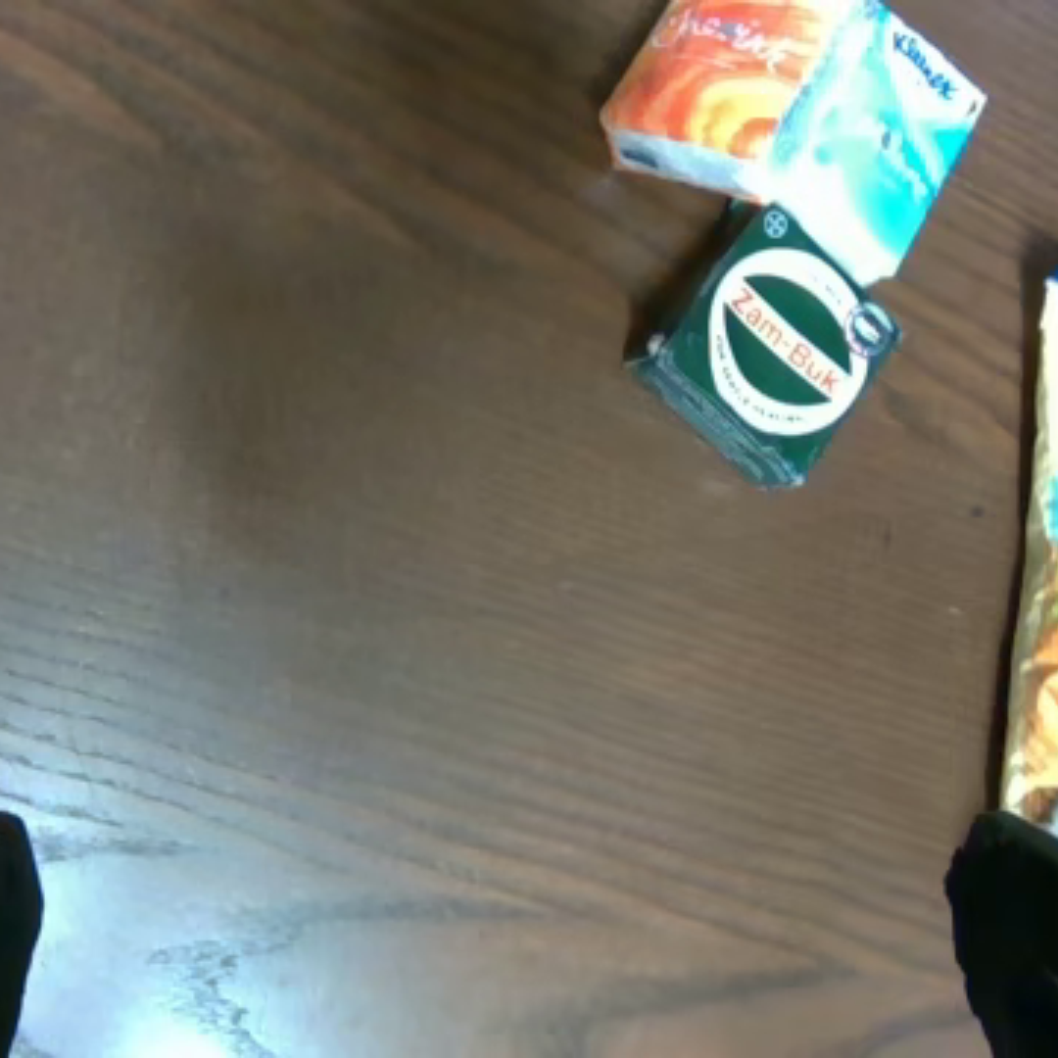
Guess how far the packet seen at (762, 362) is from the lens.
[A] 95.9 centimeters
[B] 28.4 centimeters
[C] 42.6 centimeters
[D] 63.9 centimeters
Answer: B
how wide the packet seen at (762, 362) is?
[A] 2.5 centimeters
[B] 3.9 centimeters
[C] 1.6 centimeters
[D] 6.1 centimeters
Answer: D
